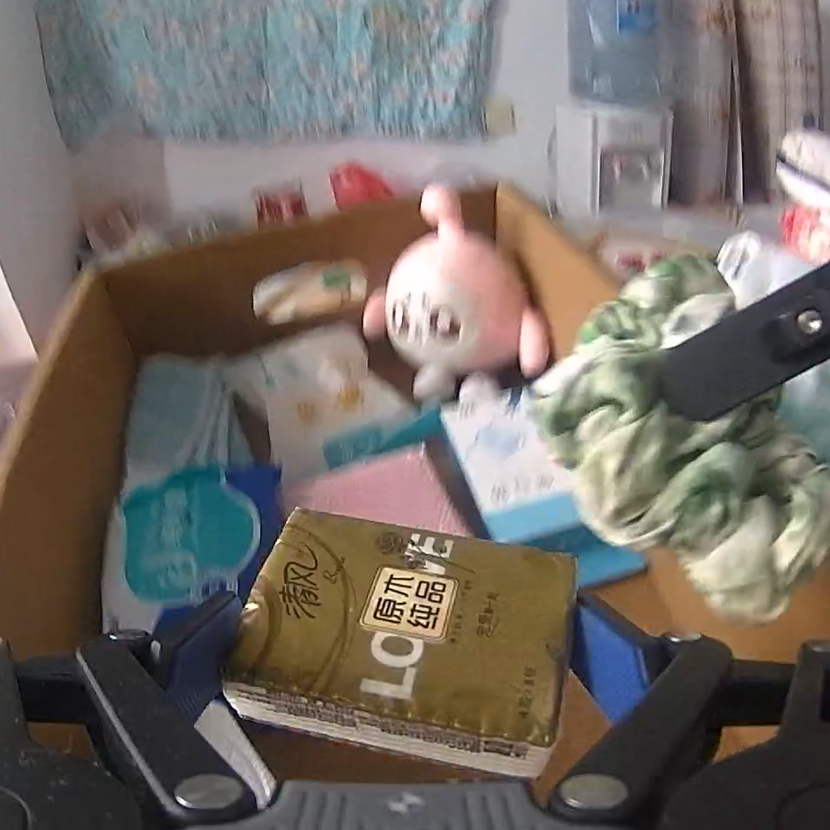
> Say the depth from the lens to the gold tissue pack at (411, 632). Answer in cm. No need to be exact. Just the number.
13
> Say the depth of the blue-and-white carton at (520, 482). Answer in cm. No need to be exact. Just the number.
32
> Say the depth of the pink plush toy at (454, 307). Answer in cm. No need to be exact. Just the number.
37
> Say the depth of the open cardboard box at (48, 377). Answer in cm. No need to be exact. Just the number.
28
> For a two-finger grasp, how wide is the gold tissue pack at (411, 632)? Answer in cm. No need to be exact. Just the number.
6
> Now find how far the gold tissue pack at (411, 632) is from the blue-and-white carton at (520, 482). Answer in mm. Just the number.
205
